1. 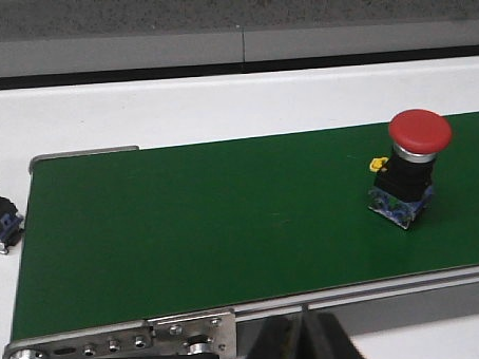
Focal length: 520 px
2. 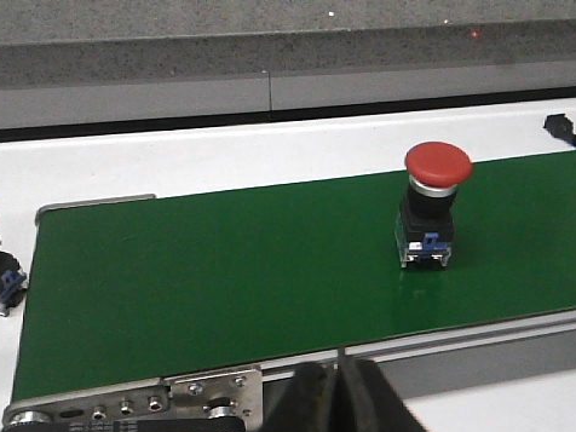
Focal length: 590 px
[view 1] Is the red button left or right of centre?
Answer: right
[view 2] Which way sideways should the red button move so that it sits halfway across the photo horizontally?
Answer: left
